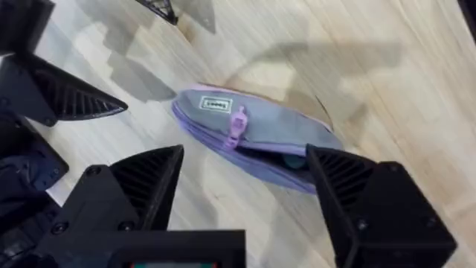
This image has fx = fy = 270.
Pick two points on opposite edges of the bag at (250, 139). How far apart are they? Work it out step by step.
Physical size ≈ 9.1 cm
Edges: (239, 166), (268, 100)
Size in pixels = √((268 - 239)² + (166 - 100)²) = 72 px
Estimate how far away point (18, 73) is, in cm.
22.5
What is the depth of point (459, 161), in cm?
36.4
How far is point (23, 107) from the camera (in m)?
0.235
